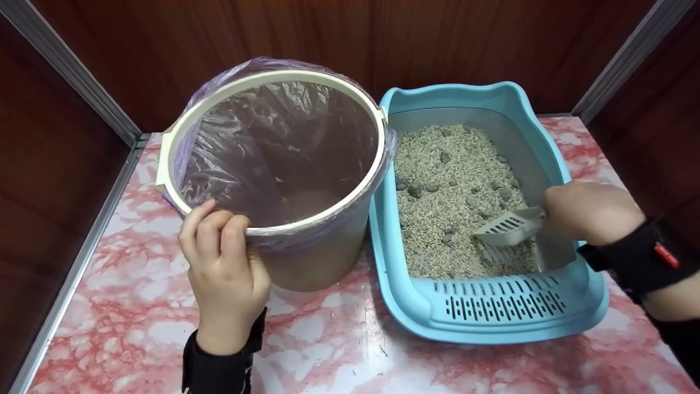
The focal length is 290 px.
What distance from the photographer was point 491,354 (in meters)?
0.452

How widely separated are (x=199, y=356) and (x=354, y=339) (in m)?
0.261

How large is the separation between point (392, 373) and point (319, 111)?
0.409m

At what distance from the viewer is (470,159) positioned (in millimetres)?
631

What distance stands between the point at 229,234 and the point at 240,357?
0.434ft

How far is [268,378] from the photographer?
446 millimetres

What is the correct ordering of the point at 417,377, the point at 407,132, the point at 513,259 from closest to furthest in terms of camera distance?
the point at 417,377
the point at 513,259
the point at 407,132

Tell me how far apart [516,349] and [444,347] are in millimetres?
112

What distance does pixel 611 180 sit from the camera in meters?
0.621

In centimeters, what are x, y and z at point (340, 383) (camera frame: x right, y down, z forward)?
(-0.6, 28.0, 44.0)

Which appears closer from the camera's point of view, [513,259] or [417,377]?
[417,377]

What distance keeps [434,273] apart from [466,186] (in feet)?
0.624

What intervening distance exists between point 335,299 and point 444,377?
20.5 centimetres

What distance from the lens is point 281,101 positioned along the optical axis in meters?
0.425

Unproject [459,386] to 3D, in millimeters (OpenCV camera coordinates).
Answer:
(173, 279, 432)

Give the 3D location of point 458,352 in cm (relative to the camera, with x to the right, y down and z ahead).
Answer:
(18.1, 24.2, 45.6)

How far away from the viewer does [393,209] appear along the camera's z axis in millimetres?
443

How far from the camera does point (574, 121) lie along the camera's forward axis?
0.715 meters

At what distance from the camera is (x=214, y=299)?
271mm

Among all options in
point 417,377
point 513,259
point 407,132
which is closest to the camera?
point 417,377

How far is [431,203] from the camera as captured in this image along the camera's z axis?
56.8cm

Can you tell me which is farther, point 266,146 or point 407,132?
point 407,132
